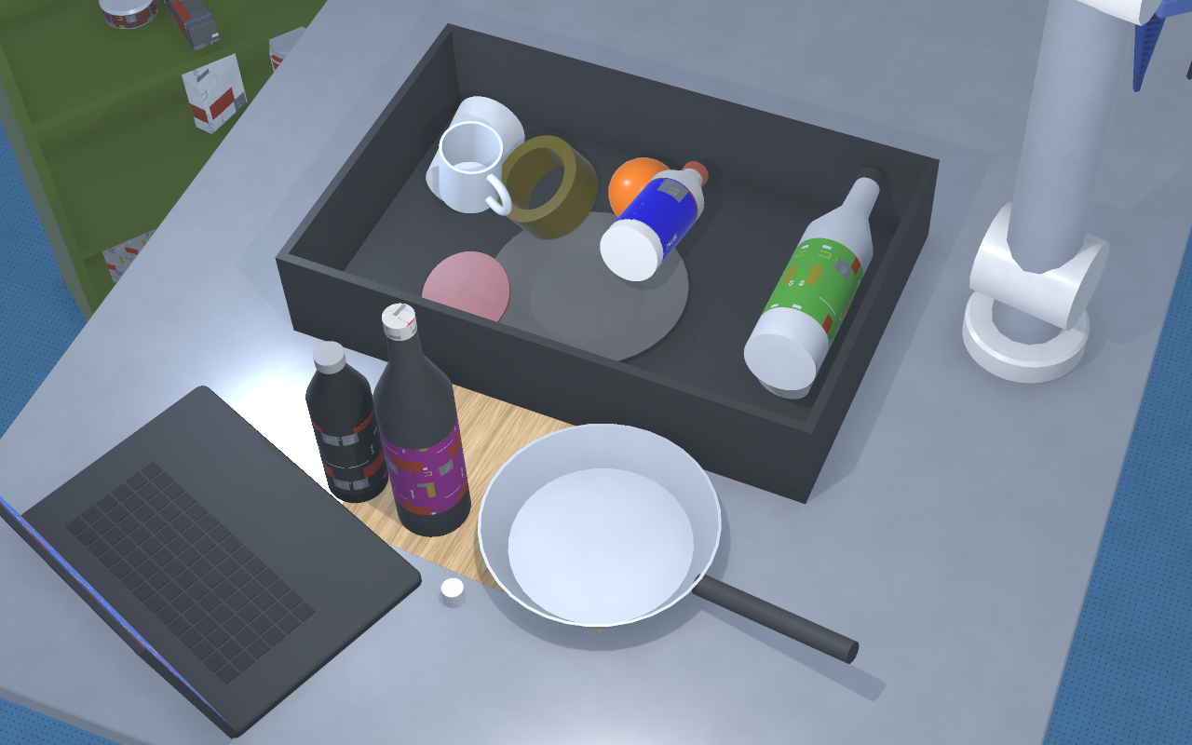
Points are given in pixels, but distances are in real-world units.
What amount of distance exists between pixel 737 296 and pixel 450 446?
1.419 ft

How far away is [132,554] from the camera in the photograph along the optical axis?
185.3 cm

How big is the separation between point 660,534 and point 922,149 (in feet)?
2.052

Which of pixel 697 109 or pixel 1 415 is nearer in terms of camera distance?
pixel 697 109

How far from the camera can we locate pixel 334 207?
79.64 inches

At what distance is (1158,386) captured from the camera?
119.50 inches

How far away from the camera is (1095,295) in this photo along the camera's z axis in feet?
6.670

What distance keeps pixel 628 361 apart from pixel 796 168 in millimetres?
307

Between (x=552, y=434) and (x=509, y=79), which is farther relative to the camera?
(x=509, y=79)

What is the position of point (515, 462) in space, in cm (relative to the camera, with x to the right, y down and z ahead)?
(-8.1, 9.1, 187.1)

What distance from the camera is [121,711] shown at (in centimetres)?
175.8

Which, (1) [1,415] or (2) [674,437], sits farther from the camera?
(1) [1,415]

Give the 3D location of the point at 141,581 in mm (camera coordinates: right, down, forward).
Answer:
(-451, 207, 1833)

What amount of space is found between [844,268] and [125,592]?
791 millimetres

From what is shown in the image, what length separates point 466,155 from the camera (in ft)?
6.773

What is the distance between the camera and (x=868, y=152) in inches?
79.76

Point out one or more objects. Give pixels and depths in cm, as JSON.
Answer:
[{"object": "bottle", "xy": [345, 426], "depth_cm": 179.7}]

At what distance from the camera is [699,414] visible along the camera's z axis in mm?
1837
